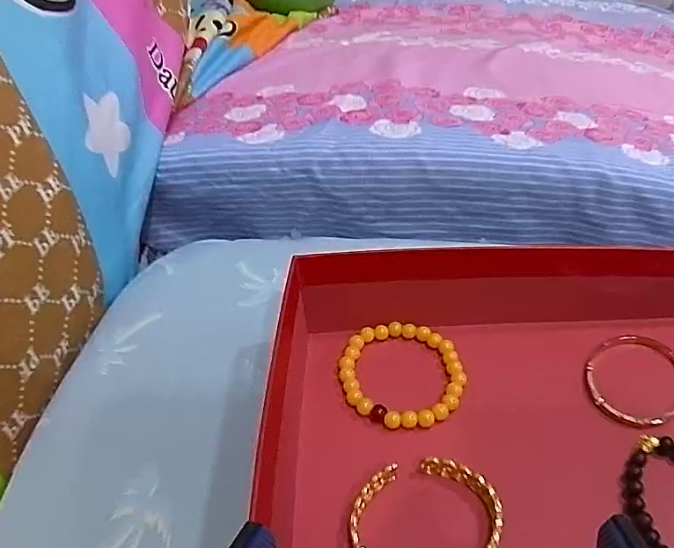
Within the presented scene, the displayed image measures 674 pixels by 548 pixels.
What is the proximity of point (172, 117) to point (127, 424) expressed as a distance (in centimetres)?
32.8

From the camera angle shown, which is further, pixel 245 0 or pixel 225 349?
pixel 245 0

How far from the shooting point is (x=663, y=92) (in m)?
0.511

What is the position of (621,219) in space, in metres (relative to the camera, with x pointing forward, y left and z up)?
(0.356, -0.204, 0.047)

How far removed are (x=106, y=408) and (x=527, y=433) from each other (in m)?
0.210

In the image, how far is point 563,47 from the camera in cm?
64.5

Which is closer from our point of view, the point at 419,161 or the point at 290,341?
the point at 290,341

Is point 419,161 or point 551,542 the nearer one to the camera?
point 551,542

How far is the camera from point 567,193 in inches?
14.08

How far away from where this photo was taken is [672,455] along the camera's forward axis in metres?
0.194

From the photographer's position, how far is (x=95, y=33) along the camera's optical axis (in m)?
0.344

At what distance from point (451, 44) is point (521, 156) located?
33.8 centimetres

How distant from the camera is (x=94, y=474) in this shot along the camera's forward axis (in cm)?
22.7

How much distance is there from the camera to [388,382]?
0.822 feet

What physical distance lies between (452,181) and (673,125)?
25.0cm

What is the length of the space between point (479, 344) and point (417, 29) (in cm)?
58.9

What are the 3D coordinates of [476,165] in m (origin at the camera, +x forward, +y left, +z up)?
(0.368, -0.095, 0.079)

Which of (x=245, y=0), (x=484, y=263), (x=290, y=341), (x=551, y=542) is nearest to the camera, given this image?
(x=551, y=542)

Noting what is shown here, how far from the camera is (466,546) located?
0.591 ft

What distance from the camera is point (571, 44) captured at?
66.7 centimetres

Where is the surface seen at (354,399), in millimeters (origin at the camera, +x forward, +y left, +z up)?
(240, -7, -56)

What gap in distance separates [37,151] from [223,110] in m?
0.230

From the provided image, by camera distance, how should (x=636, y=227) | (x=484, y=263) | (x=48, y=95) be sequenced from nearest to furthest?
1. (x=484, y=263)
2. (x=48, y=95)
3. (x=636, y=227)
